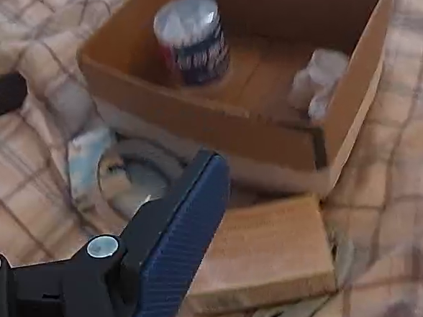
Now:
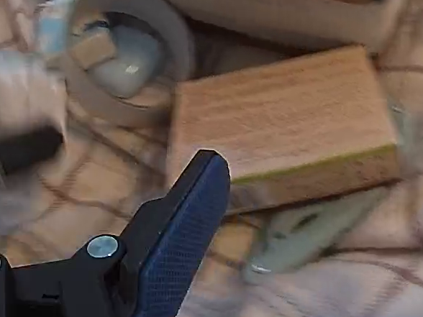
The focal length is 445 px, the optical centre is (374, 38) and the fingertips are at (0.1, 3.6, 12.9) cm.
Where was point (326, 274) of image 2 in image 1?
out of view
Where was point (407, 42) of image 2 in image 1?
[353, 184]
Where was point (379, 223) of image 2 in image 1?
out of view
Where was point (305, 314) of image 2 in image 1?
out of view
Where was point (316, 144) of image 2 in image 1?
[279, 269]
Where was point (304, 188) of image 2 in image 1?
[272, 295]
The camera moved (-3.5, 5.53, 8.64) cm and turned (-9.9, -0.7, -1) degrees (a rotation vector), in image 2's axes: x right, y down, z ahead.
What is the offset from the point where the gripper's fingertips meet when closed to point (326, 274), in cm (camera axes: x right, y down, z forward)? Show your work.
Same point in image 1: out of view, so can't triangulate
Depth by eye ≈ 15.6 cm
Right of the camera ≈ -1.9 cm
Down from the camera ≈ 9.2 cm
Offset = (right, down, depth) - fingertips = (-1.9, 9.2, 15.6) - (0.1, 3.6, 12.9) = (-2.0, 5.6, 2.7) cm
Would the fingertips close on that exact spot? no
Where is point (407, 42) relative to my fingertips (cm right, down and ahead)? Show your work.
Same point in image 1: (353, 184)
Lens distortion: too large to triangulate
Depth by eye ≈ 27.5 cm
Right of the camera = (x - centre x) * depth / focal length = (407 - 374) * 27.5 / 445 = 2.0 cm
Down from the camera = (y - centre y) * depth / focal length = (42 - 38) * 27.5 / 445 = 0.2 cm
Offset = (right, down, depth) - fingertips = (2.0, 0.2, 27.5) - (0.1, 3.6, 12.9) = (1.9, -3.4, 14.6) cm
Would the fingertips close on that exact spot? no
